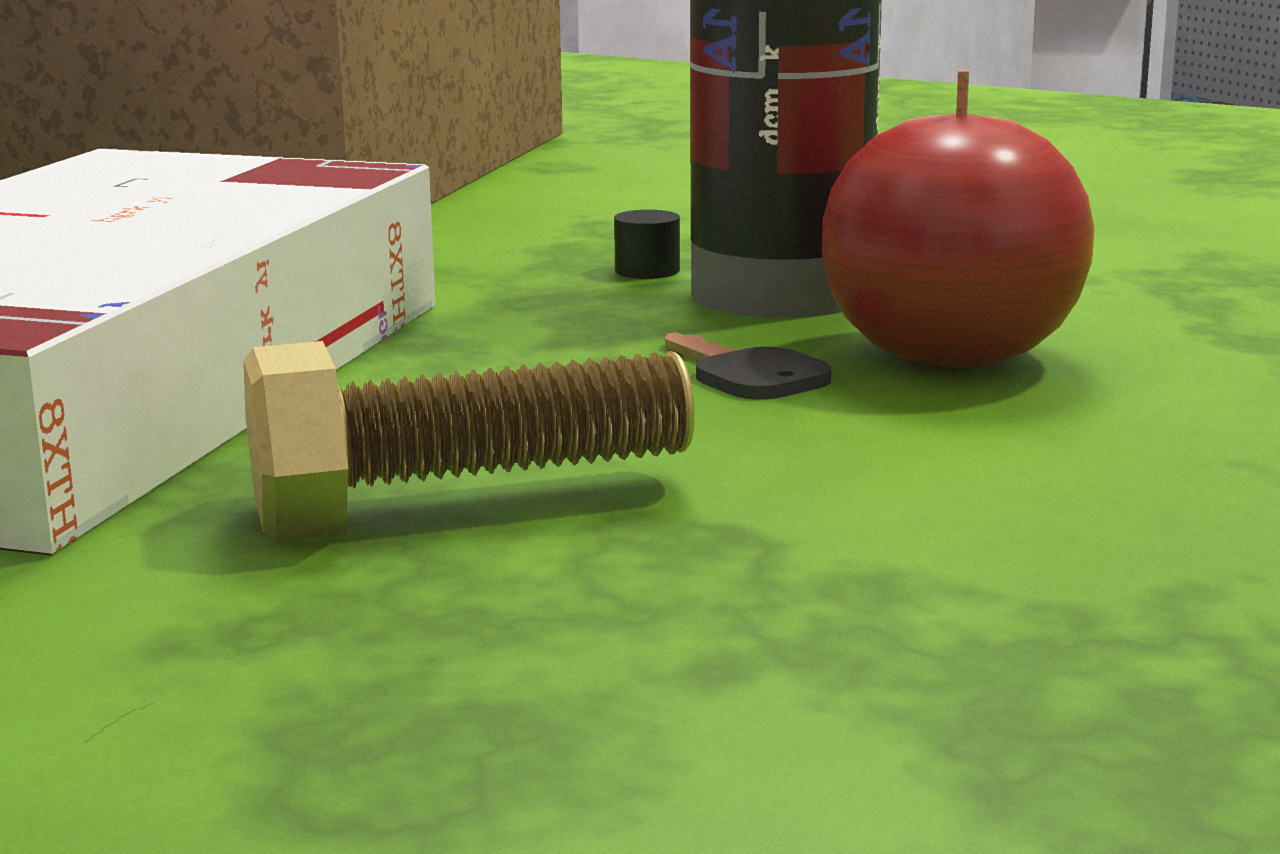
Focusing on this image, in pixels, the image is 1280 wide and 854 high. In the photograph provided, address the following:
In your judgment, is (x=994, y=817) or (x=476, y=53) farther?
(x=476, y=53)

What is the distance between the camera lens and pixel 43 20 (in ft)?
1.820

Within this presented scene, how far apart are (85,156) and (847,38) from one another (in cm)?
19.9

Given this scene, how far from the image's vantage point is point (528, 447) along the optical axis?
0.345 meters

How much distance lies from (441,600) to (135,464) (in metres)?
0.078

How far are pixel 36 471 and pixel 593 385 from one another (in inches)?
3.93

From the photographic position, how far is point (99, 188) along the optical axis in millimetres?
449

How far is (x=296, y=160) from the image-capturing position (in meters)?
0.480

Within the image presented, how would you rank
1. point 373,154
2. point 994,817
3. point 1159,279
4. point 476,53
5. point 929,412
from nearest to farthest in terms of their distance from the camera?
point 994,817, point 929,412, point 1159,279, point 373,154, point 476,53

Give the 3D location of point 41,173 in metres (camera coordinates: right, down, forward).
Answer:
(-0.149, -0.063, 0.467)

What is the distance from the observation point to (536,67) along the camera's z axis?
2.272 ft

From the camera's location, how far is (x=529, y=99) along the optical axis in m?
0.688

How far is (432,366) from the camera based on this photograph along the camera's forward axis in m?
0.437

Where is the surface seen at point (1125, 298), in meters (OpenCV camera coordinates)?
(0.126, -0.033, 0.487)

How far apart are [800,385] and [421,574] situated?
123mm

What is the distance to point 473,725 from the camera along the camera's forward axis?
10.58 inches

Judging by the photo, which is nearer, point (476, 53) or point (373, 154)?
point (373, 154)
